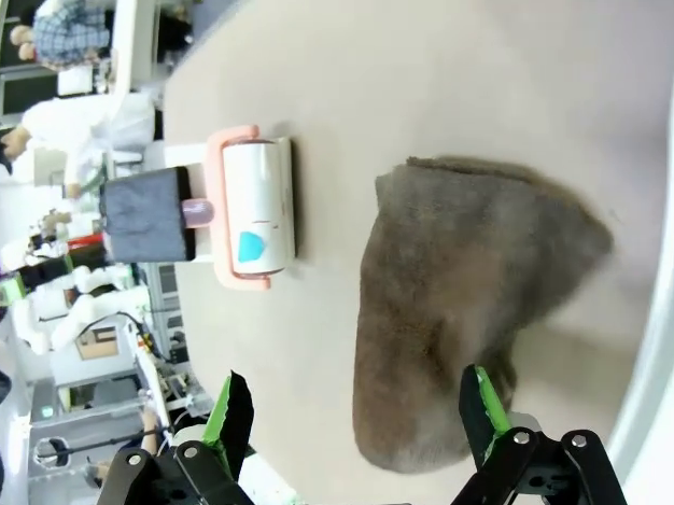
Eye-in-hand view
the point at column 438, row 13 z distance from camera = 0.19 meters
depth at the point at column 511, row 252 = 0.16 meters
range to the point at column 513, row 228 = 0.16 meters
the point at column 236, row 125 depth from viewpoint = 0.41 meters
larger camera distance the point at column 371, row 392 or the point at column 285, row 356 = The point at column 285, row 356
